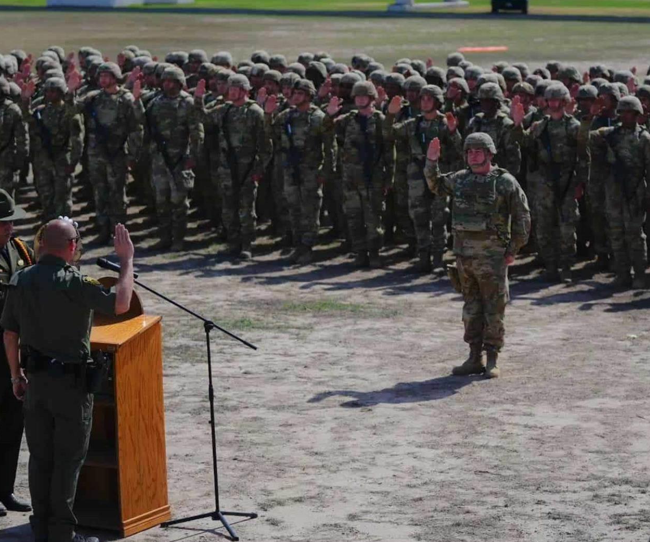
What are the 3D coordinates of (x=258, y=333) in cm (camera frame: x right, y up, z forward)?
(-58, -54, 2212)

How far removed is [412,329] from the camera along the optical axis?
2240 centimetres

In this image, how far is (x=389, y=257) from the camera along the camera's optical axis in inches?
1099

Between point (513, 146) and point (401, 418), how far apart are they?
8153mm

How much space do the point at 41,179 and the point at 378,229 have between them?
16.5ft

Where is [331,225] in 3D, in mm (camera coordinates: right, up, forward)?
(81, 547, 30369)

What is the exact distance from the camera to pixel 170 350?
68.7ft

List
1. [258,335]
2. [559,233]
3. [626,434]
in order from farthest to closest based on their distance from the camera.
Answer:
[559,233], [258,335], [626,434]

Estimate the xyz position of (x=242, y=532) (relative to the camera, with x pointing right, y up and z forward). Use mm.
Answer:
(-448, -1425, 13762)

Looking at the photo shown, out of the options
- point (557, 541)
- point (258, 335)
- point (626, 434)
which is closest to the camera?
point (557, 541)

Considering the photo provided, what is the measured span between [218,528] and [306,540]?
61 cm

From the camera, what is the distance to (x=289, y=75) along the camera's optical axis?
28.6 meters

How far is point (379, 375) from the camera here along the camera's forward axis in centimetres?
1972

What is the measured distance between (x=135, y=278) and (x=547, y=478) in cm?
331

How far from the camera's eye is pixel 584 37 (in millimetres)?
78899

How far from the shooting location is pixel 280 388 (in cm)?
1901

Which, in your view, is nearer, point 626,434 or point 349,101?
point 626,434

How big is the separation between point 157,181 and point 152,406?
1477 cm

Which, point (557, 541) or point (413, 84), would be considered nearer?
point (557, 541)

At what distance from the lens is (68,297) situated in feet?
41.1

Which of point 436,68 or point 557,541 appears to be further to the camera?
point 436,68

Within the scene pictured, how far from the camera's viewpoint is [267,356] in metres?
20.8

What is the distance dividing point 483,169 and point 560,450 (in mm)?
3422
